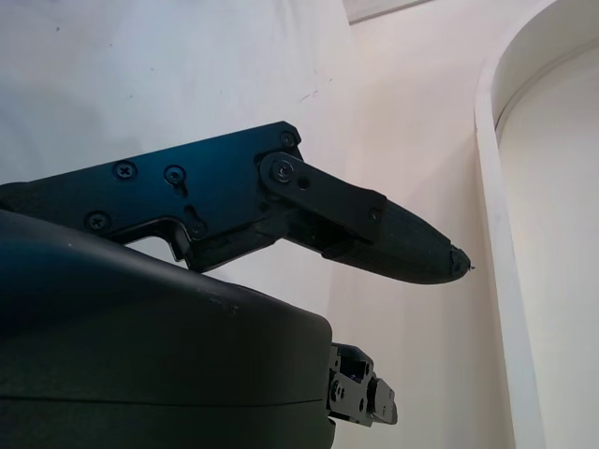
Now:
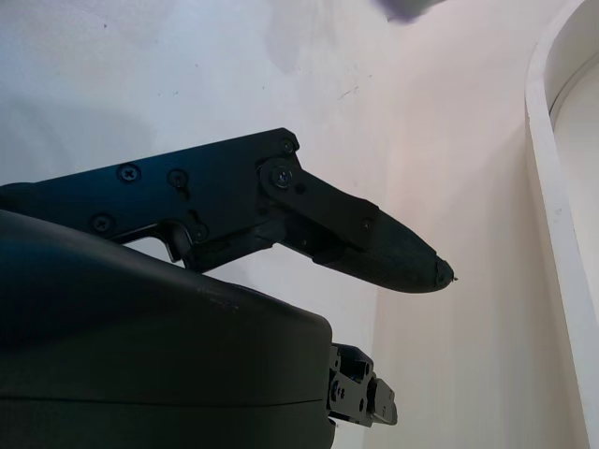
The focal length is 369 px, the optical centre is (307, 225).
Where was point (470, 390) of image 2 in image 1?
[414, 383]
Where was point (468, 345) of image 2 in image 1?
[414, 341]
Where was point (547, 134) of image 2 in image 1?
[491, 145]
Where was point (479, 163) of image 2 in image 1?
[432, 168]
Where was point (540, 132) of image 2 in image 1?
[486, 143]
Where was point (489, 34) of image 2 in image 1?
[446, 45]
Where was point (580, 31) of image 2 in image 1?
[524, 52]
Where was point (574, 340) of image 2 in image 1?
[505, 336]
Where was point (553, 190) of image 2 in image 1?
[495, 198]
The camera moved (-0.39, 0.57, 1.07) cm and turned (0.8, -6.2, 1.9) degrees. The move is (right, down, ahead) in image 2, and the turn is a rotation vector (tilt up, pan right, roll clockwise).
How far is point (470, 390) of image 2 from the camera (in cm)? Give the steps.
Same point in image 1: (414, 383)
Lens distortion: small
Without the rotation = (414, 383) rotated by (-0.8, 6.2, -1.9) degrees = (465, 391)
Parallax in x = 465 - 470 = -5 px, too small to triangulate
Depth by eye: about 59.5 cm
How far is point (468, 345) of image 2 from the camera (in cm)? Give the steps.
Same point in image 1: (414, 341)
Lens distortion: small
Without the rotation = (414, 341) rotated by (-0.8, 6.2, -1.9) degrees = (464, 347)
Parallax in x = 464 - 468 = -4 px, too small to triangulate
Depth by eye: about 62.6 cm
